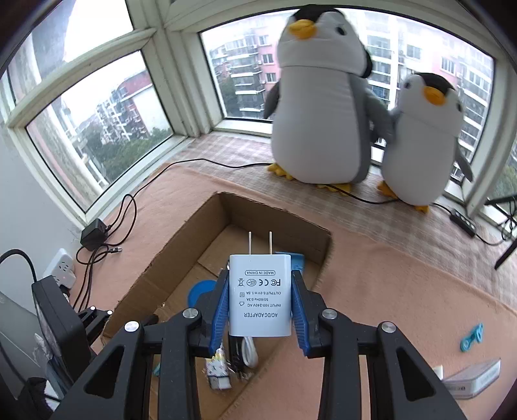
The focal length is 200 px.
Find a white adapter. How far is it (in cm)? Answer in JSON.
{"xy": [259, 277], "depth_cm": 9.9}
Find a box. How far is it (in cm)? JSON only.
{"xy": [194, 256], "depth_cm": 26.6}
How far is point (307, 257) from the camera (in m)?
0.241
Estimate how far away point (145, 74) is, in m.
0.362
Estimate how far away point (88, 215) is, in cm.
37.7
